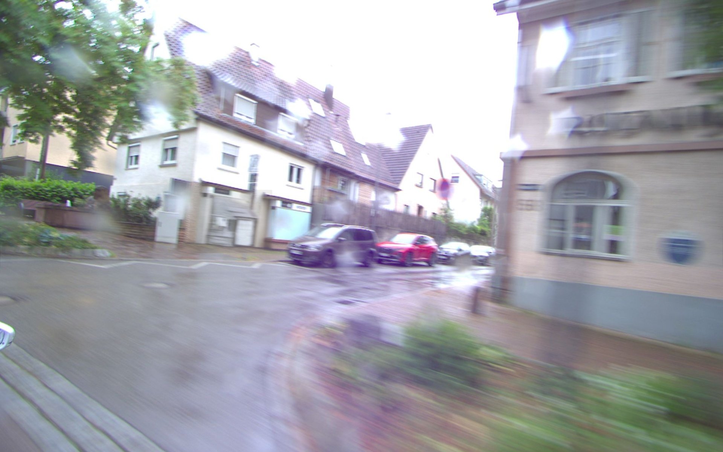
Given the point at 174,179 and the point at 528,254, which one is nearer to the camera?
the point at 528,254

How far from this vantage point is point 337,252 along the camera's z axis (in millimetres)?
14370

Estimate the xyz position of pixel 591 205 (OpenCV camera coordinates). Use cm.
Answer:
(159, -20, 259)

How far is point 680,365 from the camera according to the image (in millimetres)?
5507

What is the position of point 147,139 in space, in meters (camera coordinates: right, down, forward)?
(-11.34, -4.84, 19.48)

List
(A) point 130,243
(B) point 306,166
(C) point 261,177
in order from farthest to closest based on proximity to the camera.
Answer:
1. (B) point 306,166
2. (C) point 261,177
3. (A) point 130,243

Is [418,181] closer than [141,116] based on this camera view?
No

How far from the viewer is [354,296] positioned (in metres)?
8.60

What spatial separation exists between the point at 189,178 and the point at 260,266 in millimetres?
6928

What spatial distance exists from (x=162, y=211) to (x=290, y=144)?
293 inches

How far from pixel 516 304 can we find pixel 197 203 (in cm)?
1391

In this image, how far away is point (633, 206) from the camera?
7352mm

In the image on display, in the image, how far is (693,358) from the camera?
602cm

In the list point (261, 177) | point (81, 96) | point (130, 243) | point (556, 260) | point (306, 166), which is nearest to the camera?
point (556, 260)

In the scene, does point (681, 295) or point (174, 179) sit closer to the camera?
point (681, 295)

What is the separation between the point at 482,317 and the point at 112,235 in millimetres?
16095

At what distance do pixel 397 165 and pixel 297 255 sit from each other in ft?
70.4

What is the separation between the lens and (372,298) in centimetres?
861

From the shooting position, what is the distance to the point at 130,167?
20719 mm

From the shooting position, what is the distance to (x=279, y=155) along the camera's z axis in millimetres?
20028

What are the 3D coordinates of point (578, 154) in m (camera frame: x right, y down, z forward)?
(1.50, -0.54, 2.60)

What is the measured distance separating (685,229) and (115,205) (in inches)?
803

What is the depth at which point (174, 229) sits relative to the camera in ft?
50.9
